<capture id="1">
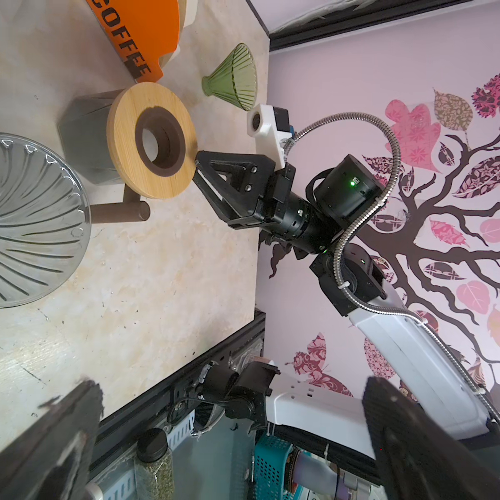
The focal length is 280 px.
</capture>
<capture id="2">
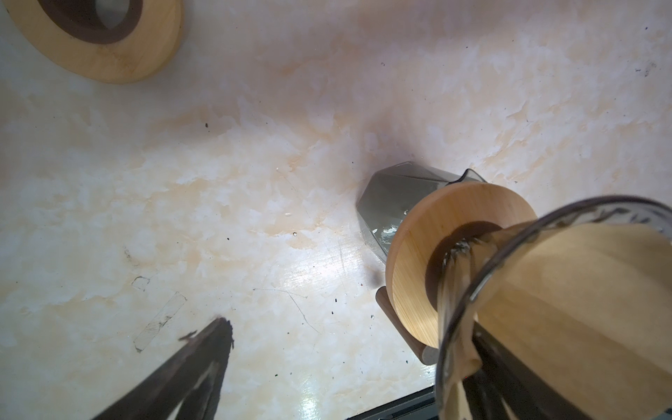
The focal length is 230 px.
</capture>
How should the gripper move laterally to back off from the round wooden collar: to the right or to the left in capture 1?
right
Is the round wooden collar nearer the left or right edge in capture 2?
right
